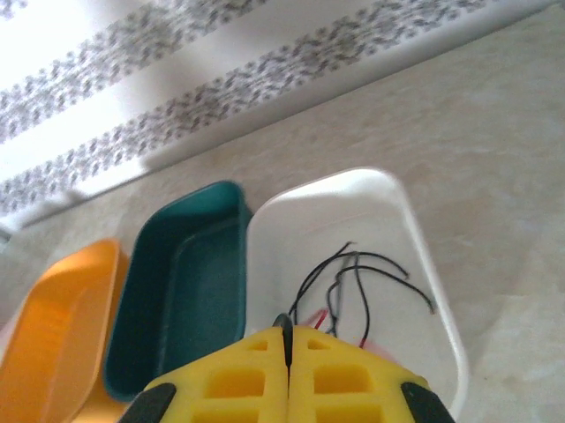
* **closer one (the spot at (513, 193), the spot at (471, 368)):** The spot at (471, 368).
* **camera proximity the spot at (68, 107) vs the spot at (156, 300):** The spot at (156, 300).
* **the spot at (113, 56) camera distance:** 0.526 m.
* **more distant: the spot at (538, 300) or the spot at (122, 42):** The spot at (122, 42).
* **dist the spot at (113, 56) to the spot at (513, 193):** 0.565 m.
